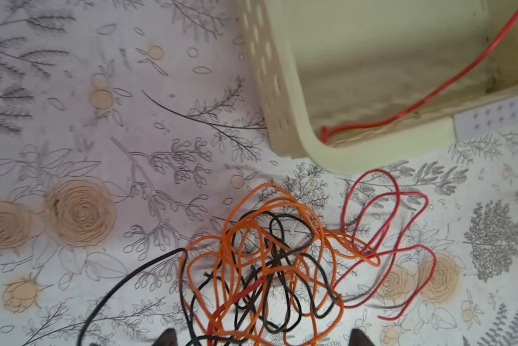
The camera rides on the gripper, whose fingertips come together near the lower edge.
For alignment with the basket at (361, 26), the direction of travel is right.
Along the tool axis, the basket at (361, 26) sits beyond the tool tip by 14.9 centimeters.
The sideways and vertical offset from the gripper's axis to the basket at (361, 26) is 7.1 centimeters right and 10.4 centimeters up.
